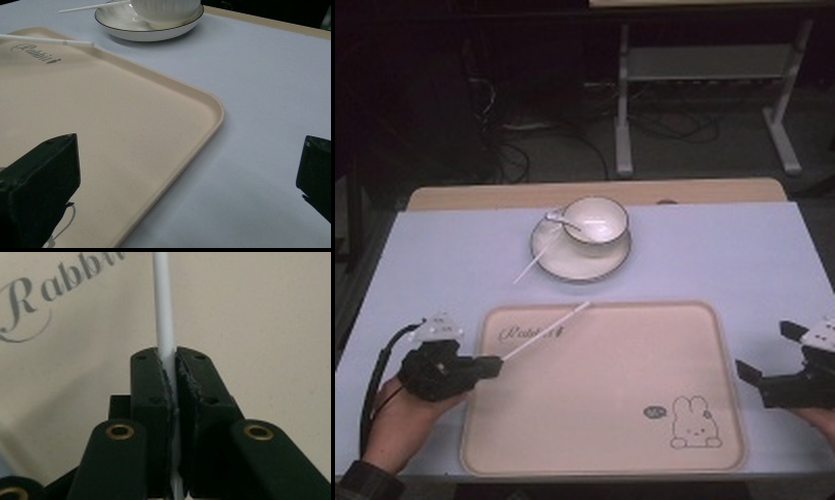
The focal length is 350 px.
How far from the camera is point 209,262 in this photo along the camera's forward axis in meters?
0.203

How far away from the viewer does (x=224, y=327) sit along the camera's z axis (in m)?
0.185

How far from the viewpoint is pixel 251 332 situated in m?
0.188

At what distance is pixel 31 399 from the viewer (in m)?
0.140

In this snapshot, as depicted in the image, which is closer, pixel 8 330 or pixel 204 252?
pixel 8 330

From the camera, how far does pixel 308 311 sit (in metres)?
0.207

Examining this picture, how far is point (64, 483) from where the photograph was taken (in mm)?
65

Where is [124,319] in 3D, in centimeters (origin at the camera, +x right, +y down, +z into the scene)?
(-2.1, -2.8, 17.0)

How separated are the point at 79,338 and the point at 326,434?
4.99 inches

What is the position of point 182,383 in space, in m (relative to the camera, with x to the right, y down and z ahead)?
(0.004, 0.002, 0.093)

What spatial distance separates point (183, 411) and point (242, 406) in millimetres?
83

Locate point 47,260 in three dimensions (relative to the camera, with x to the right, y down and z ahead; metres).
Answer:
(-0.062, -0.061, 0.173)

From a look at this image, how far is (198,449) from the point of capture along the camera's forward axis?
0.080 metres

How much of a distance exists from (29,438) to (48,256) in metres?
0.098

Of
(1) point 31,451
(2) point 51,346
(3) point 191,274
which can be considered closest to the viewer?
(1) point 31,451

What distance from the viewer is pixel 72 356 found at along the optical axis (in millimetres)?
154

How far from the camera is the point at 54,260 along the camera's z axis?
0.174 meters

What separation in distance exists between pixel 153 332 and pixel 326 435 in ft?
0.317

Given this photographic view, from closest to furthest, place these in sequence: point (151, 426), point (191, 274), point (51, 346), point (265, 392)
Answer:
point (151, 426) → point (51, 346) → point (265, 392) → point (191, 274)

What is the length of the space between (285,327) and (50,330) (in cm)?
12.7

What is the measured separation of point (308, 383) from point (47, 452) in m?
0.132

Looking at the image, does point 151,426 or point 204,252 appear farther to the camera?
point 204,252

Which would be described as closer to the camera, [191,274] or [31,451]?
[31,451]
